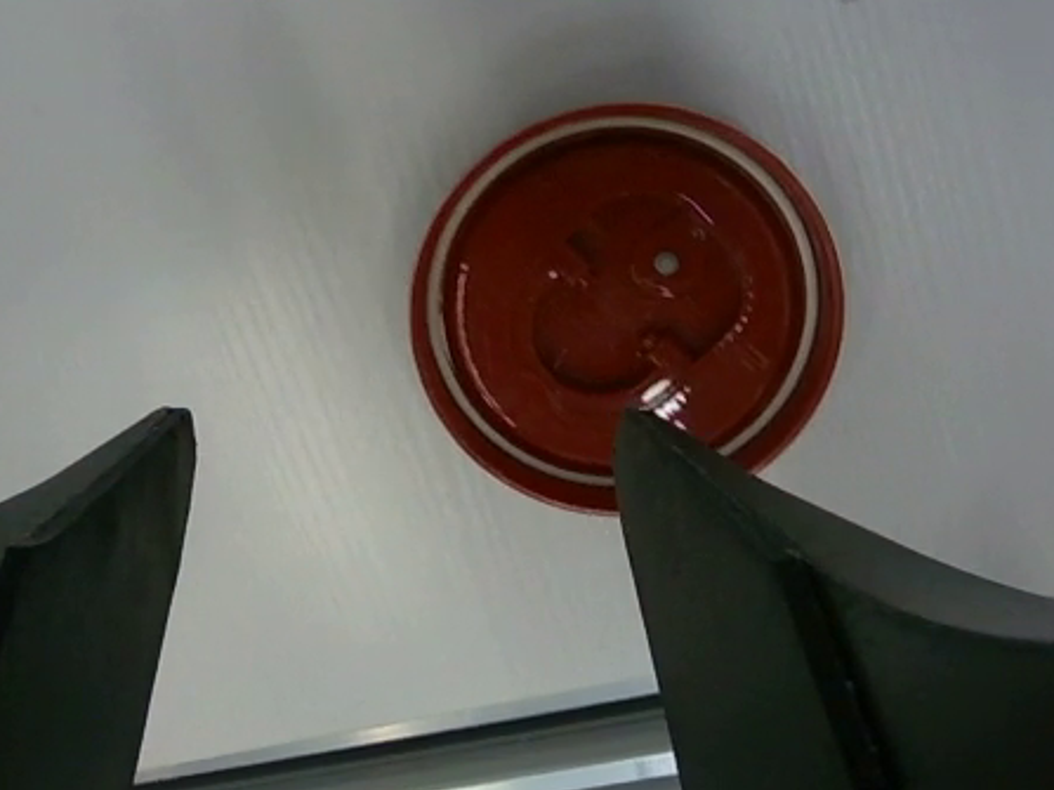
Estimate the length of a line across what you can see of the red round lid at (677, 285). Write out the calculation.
Physical size ≈ 11.9 cm
Edges: (417, 364), (830, 240)
Apparent size = √((830 - 417)² + (364 - 240)²) = 431 px
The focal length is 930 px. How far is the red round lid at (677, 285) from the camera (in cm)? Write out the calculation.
Distance = focal length · physical size / apparent size = 930 · 11.9 / 431 = 25.7 cm
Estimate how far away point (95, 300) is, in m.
0.293
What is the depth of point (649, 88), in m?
0.253
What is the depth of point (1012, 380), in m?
0.257
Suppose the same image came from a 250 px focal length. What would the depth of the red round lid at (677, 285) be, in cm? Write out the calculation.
Distance = focal length · physical size / apparent size = 250 · 11.9 / 431 = 6.9 cm
